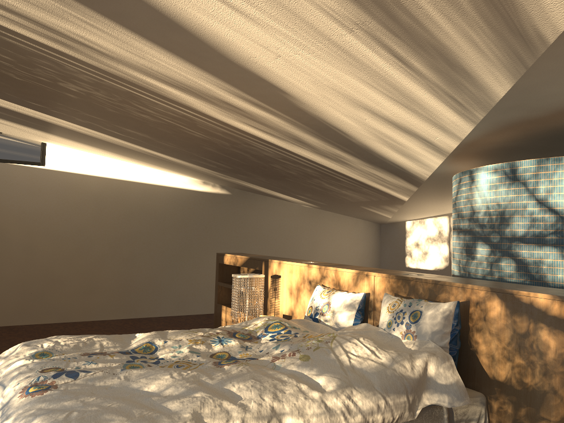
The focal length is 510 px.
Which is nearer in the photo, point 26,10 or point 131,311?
point 26,10

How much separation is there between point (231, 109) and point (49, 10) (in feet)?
4.75

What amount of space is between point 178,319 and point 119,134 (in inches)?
112

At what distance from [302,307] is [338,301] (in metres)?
0.78

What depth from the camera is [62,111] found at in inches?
192

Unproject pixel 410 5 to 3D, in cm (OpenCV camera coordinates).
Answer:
(53, -84, 203)

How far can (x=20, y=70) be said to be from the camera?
3.87 m

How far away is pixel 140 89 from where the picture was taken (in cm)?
380

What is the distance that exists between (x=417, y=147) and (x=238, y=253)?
2.48 metres

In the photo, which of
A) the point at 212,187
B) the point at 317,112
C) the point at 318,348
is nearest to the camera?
the point at 318,348

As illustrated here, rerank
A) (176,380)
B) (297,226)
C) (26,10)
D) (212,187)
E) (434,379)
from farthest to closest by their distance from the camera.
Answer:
(297,226), (212,187), (26,10), (434,379), (176,380)

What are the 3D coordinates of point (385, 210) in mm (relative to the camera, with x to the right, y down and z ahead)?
(1533, -17, 7442)

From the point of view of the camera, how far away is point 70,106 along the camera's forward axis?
464cm

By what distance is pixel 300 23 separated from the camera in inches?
92.5

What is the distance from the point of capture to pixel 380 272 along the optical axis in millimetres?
3289

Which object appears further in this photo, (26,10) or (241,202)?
(241,202)

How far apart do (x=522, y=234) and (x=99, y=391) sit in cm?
259

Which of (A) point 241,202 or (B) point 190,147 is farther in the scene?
(A) point 241,202

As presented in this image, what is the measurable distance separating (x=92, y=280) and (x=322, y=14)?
565cm

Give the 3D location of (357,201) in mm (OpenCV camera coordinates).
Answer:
(1062, -138, 7104)

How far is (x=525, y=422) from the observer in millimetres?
2229

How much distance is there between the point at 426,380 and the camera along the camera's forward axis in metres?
2.25

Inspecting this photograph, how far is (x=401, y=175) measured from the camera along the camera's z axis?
505 centimetres
